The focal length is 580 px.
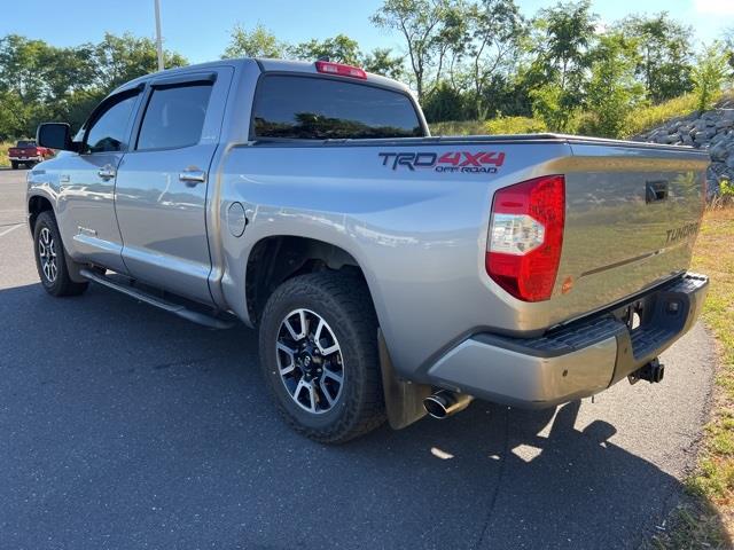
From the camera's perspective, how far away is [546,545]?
2359 mm

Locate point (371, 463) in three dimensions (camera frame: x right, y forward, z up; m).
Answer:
(0.02, 2.96, -0.96)

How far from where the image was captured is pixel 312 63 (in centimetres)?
398

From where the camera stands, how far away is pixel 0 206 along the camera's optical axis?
1394 cm

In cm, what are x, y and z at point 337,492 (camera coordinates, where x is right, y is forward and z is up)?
(-14, 272, -101)

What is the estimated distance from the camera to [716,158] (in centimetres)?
1430

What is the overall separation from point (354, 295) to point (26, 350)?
9.73 feet

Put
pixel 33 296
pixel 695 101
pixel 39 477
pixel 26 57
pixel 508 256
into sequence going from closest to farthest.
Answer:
pixel 508 256 < pixel 39 477 < pixel 33 296 < pixel 695 101 < pixel 26 57

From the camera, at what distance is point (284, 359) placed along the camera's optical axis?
128 inches

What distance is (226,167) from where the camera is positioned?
3.35 meters

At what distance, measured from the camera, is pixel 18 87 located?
221ft

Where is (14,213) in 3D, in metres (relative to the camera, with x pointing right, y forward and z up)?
(-7.61, 12.56, 1.32)

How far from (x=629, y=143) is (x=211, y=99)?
2.44 m

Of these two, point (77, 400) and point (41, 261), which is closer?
point (77, 400)

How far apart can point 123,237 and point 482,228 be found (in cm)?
315

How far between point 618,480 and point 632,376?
0.53m

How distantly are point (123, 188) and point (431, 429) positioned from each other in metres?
2.75

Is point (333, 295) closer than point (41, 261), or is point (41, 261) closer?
point (333, 295)

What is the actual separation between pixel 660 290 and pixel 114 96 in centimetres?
430

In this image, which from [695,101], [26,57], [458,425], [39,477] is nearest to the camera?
[39,477]

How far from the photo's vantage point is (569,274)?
7.60 ft

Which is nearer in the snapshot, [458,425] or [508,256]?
[508,256]

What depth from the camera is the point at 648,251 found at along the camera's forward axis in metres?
2.82
